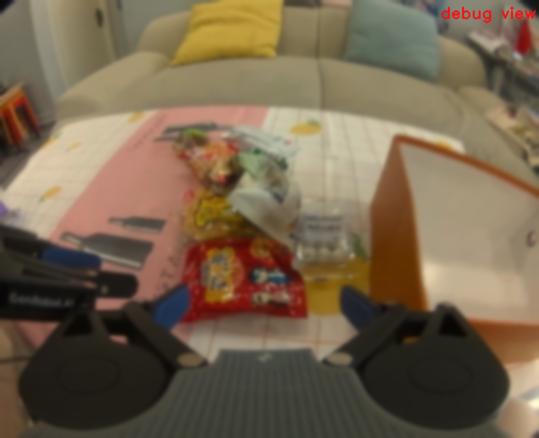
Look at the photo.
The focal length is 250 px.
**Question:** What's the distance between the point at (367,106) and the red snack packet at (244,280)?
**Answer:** 22.6 inches.

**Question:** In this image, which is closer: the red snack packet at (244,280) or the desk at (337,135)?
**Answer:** The red snack packet.

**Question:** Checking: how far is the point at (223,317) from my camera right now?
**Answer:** 9.3 inches.

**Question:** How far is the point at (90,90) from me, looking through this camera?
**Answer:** 27.2 inches.

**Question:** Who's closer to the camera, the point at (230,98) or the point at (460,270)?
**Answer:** The point at (460,270).

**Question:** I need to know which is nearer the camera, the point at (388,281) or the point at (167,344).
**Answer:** The point at (167,344).

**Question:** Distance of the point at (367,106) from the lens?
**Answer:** 22.5 inches.

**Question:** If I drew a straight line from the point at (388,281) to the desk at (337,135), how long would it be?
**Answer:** 13.8 inches.

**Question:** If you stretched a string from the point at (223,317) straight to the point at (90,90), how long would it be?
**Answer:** 39.2 inches.

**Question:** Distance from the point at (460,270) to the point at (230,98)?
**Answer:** 24.7 inches.

